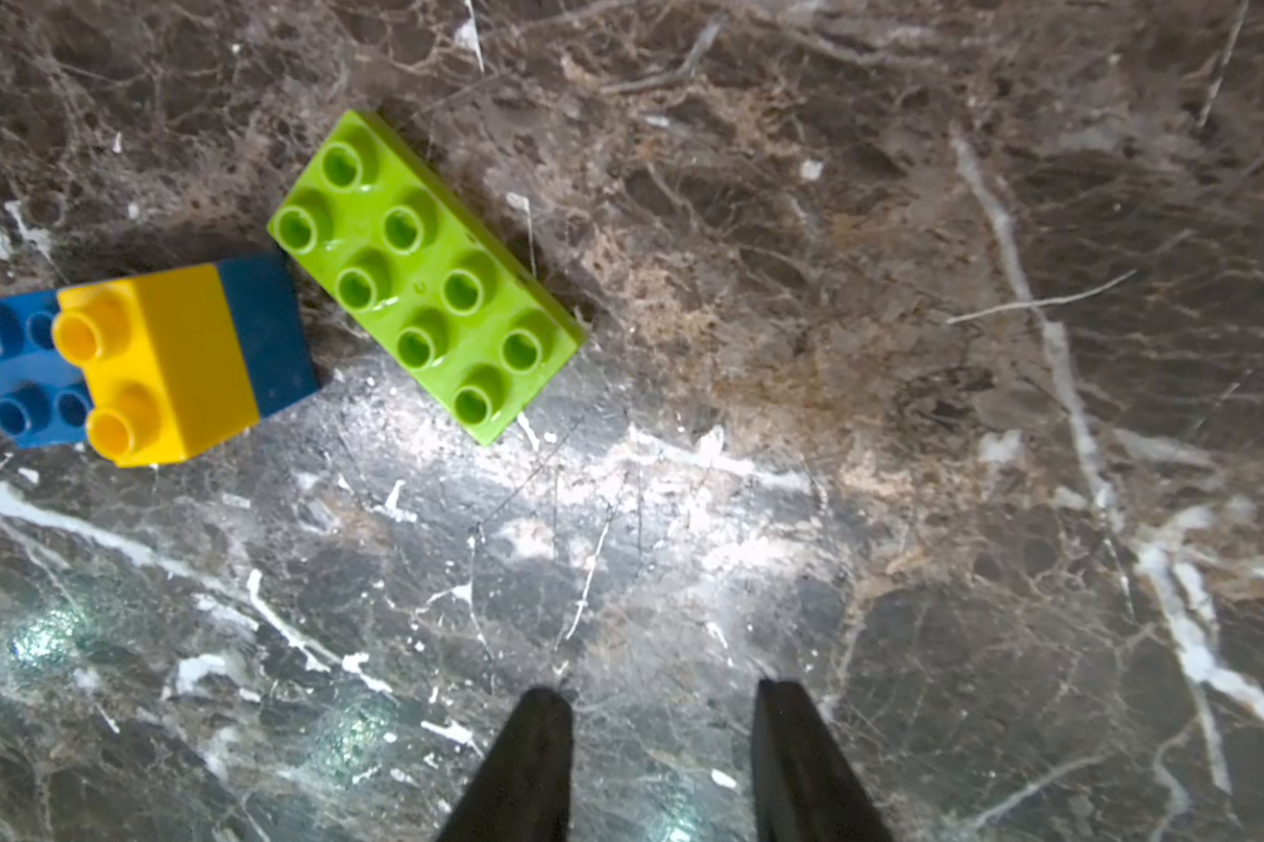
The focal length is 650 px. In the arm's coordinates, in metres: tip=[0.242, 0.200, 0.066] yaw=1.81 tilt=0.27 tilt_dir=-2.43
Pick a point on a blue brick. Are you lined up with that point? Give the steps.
Blue brick: pixel (41, 411)
Where the gripper would land: (697, 524)
Gap right in the picture ~ -0.144 m
Gap up in the picture ~ 0.027 m
Picture right, in the arm's axes = (cos(yaw), sin(yaw)) = (cos(1.81), sin(1.81)) = (-0.237, 0.972)
Picture up, in the arm's axes = (-sin(yaw), cos(yaw)) = (-0.972, -0.237)
Move = gap right * picture right + gap up * picture up = -0.144 * (-0.237, 0.972) + 0.027 * (-0.972, -0.237) = (0.008, -0.146) m
Target = tip + move = (0.242, 0.200) + (0.008, -0.146) = (0.250, 0.054) m
Length of the move = sqrt(0.008**2 + (-0.146)**2) = 0.146 m
Lined up (within 0.02 m)? 0.146 >= 0.02, so no
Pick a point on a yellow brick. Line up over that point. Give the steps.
Yellow brick: pixel (143, 331)
Where the gripper would land: (697, 524)
Gap right in the picture ~ -0.095 m
Gap up in the picture ~ 0.048 m
Picture right, in the arm's axes = (cos(yaw), sin(yaw)) = (cos(1.81), sin(1.81)) = (-0.237, 0.972)
Picture up, in the arm's axes = (-sin(yaw), cos(yaw)) = (-0.972, -0.237)
Move = gap right * picture right + gap up * picture up = -0.095 * (-0.237, 0.972) + 0.048 * (-0.972, -0.237) = (-0.024, -0.104) m
Target = tip + move = (0.242, 0.200) + (-0.024, -0.104) = (0.218, 0.096) m
Length of the move = sqrt((-0.024)**2 + (-0.104)**2) = 0.107 m
Already lined up (within 0.02 m)? 0.107 >= 0.02, so no
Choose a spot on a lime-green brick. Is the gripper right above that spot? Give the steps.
Lime-green brick: pixel (374, 227)
Where the gripper would land: (697, 524)
Gap right in the picture ~ -0.068 m
Gap up in the picture ~ 0.064 m
Picture right, in the arm's axes = (cos(yaw), sin(yaw)) = (cos(1.81), sin(1.81)) = (-0.237, 0.972)
Picture up, in the arm's axes = (-sin(yaw), cos(yaw)) = (-0.972, -0.237)
Move = gap right * picture right + gap up * picture up = -0.068 * (-0.237, 0.972) + 0.064 * (-0.972, -0.237) = (-0.046, -0.081) m
Target = tip + move = (0.242, 0.200) + (-0.046, -0.081) = (0.196, 0.119) m
Length of the move = sqrt((-0.046)**2 + (-0.081)**2) = 0.093 m
Lined up (within 0.02 m)? 0.093 >= 0.02, so no
